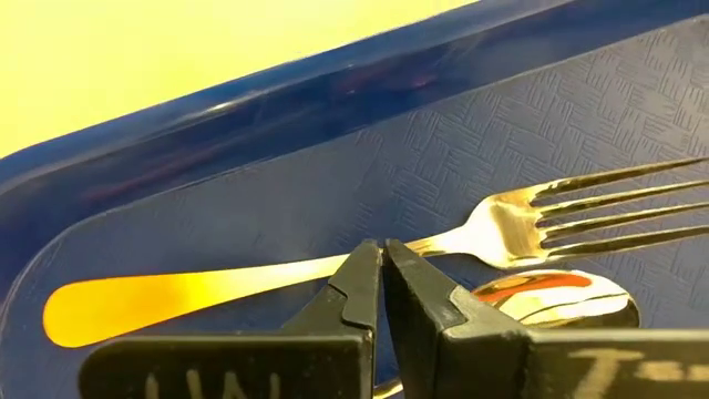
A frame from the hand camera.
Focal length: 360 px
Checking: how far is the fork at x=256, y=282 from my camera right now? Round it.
Around 13 centimetres
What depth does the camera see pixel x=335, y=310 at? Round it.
Around 6 centimetres
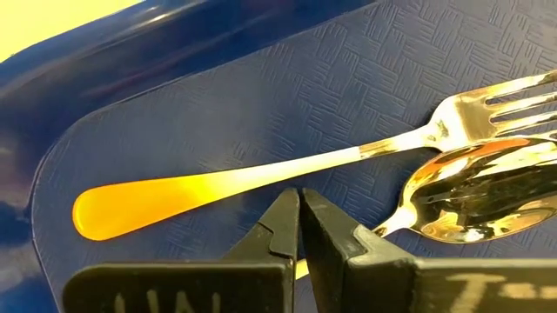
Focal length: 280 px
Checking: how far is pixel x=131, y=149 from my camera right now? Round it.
Around 12 centimetres
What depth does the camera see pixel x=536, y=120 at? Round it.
Around 12 centimetres
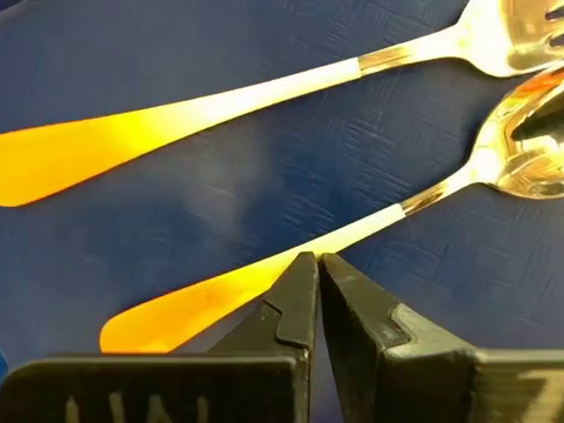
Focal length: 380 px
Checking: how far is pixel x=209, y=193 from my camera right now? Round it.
Around 12 centimetres
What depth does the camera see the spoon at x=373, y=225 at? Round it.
Around 12 centimetres
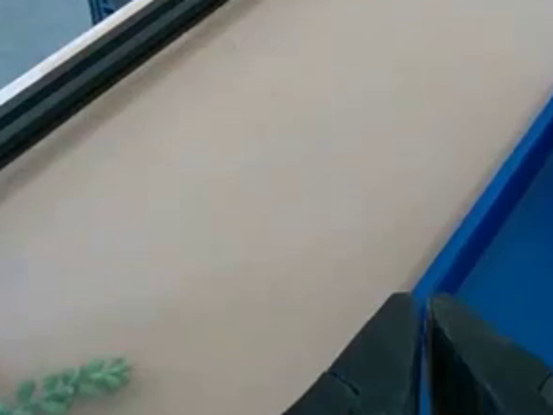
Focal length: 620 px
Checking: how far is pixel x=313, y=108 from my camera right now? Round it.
Around 46 centimetres
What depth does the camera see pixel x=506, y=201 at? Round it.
Around 41 centimetres
